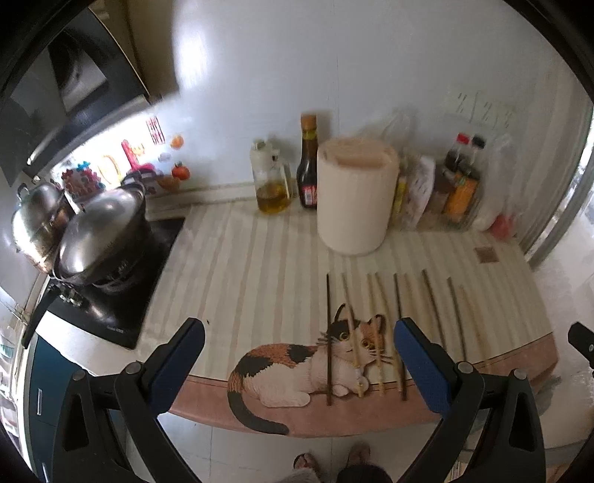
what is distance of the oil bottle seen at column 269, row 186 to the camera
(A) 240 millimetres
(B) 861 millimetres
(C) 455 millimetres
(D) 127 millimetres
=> (C) 455 millimetres
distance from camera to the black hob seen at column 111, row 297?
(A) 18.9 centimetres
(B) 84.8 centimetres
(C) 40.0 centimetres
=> (C) 40.0 centimetres
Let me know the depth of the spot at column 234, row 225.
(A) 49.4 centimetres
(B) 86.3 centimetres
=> (A) 49.4 centimetres
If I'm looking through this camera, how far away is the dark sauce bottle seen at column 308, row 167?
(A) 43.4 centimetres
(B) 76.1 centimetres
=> (A) 43.4 centimetres
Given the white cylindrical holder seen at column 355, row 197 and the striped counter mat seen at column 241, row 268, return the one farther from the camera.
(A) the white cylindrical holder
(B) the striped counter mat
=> (B) the striped counter mat
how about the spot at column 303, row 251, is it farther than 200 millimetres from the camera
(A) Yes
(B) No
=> (A) Yes
